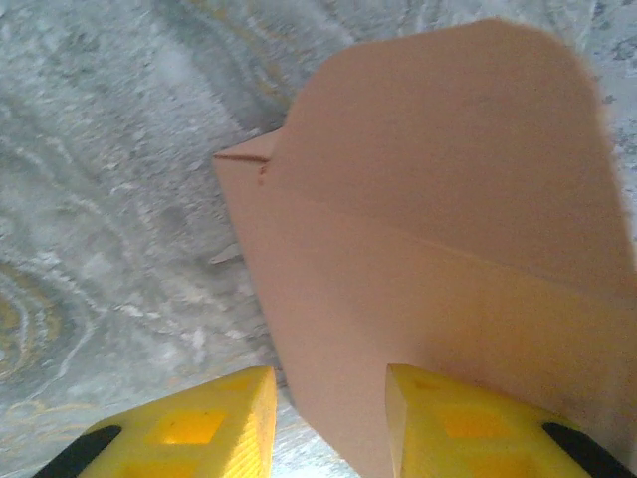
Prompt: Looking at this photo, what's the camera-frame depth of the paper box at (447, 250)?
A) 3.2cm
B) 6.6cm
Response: B

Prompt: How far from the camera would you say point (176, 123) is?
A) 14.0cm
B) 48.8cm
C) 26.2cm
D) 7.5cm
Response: A

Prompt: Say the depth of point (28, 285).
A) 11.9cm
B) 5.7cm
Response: A

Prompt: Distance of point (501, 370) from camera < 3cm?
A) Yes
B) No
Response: B

